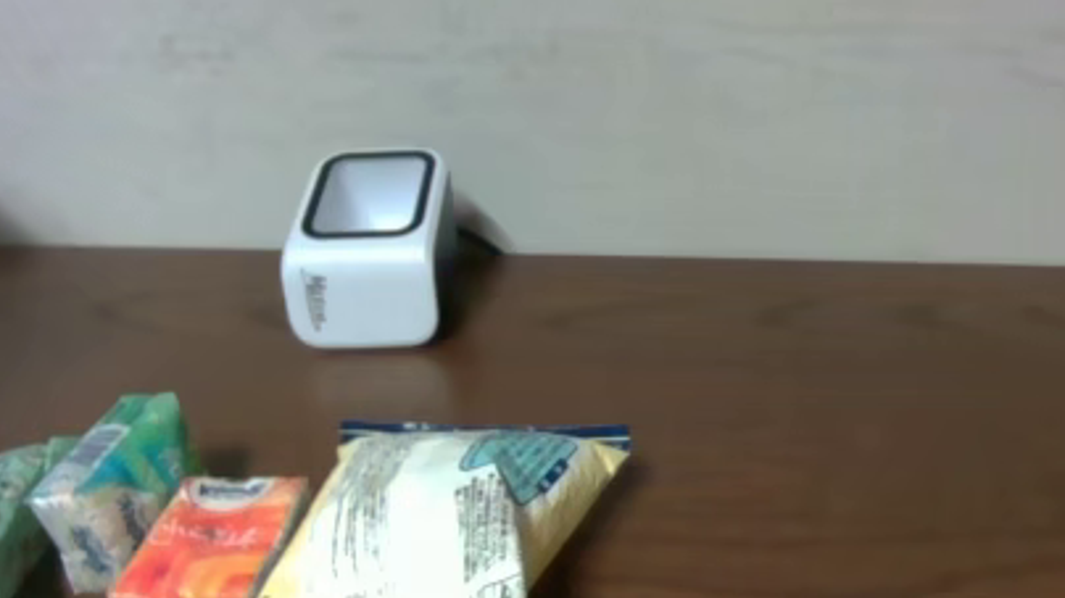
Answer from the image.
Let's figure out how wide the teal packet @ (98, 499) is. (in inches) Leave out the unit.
1.7
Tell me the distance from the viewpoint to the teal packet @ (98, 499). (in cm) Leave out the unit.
32.0
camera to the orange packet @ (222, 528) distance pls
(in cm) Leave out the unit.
32.9
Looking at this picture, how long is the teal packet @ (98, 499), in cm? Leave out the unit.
6.8
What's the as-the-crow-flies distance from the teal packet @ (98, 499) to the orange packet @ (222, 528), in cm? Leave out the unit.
4.5
